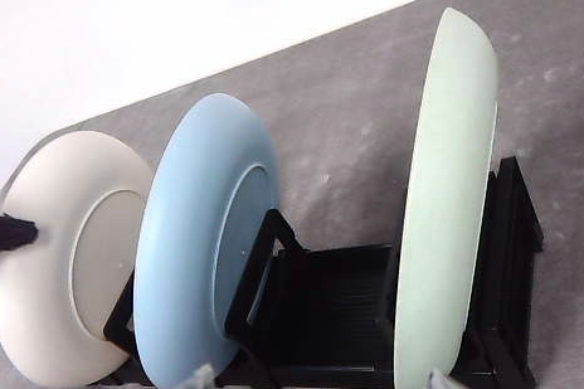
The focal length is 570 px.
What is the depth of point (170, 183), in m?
0.29
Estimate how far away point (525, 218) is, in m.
0.35
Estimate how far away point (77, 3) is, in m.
0.74
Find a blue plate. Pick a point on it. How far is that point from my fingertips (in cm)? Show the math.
Where the fingertips would meet: pixel (320, 387), depth ≈ 13.4 cm
Blue plate: pixel (214, 190), depth ≈ 30.8 cm
Forward = object depth − fingertip depth = 30.8 − 13.4 = 17.4 cm
Right of the fingertips ≈ -5.8 cm
Down from the fingertips ≈ -7.3 cm
Straight-line distance = √(forward² + right² + down²) = √(17.4² + (-5.8)² + (-7.3)²) = 19.7 cm
